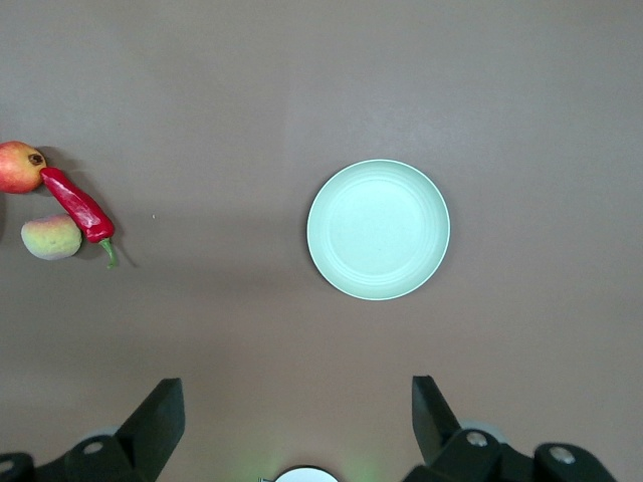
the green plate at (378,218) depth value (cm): 62
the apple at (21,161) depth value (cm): 57
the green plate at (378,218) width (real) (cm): 22
